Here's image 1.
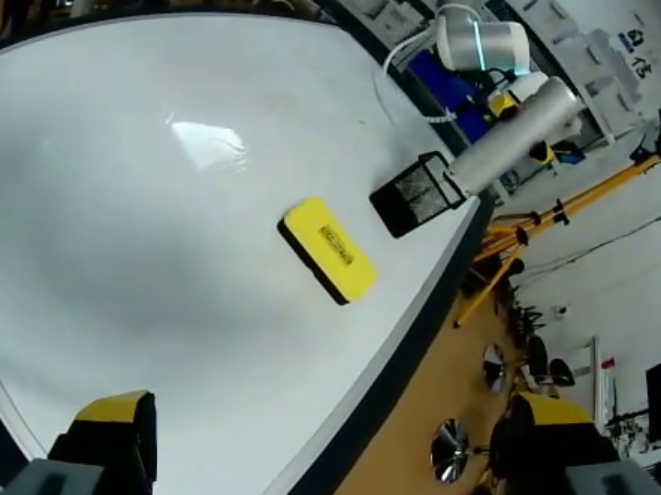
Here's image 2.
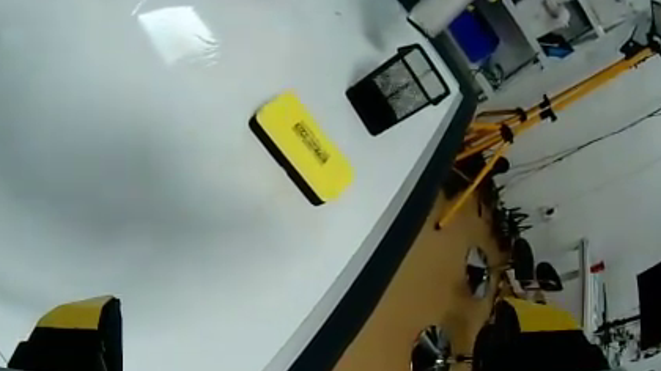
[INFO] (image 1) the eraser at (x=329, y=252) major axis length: 11.0 centimeters
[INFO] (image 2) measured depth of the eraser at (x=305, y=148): 31.2 centimeters
